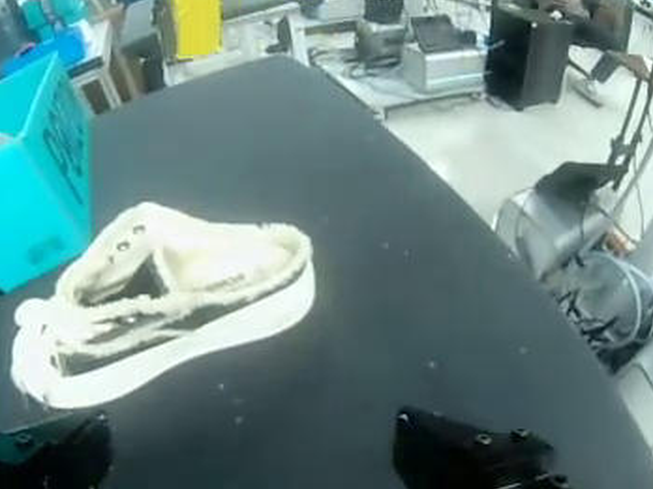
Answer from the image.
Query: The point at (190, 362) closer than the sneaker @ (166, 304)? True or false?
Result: False.
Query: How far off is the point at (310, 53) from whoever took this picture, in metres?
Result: The depth is 2.489 m.
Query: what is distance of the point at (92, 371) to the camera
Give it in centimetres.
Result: Close to 23.7 cm.
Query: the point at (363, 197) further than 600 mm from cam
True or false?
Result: False.
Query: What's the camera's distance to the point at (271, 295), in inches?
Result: I'd estimate 10.9 in.
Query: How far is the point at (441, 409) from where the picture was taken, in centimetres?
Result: Looks like 25.3 cm.
